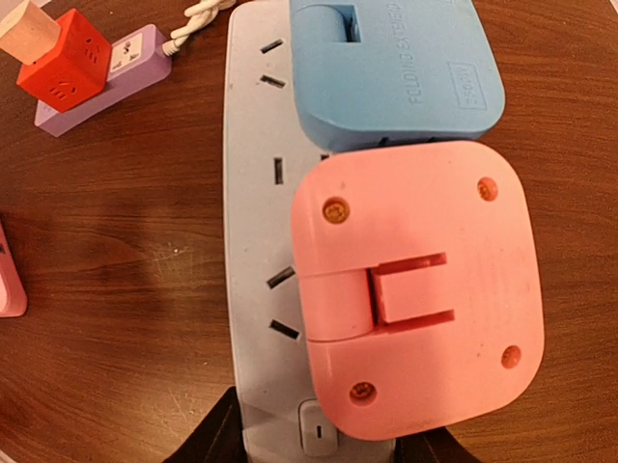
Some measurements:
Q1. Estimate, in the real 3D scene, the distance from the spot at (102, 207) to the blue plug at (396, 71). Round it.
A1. 26 cm

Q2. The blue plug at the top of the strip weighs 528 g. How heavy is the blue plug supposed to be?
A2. 528 g

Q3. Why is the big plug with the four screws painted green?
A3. It's actually pink, not green.

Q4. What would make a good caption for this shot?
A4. Colourful chunky plugs crowd a pale power strip on a wooden surface.

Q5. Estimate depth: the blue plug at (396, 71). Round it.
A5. 7 cm

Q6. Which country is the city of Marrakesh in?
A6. Morocco

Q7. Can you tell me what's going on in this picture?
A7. A pale power strip lies on a brown wood-grain surface with two chunky plastic plugs on it, while a red cube-shaped item sits on a purple one in the corner and dark gripper tips show at the bottom.

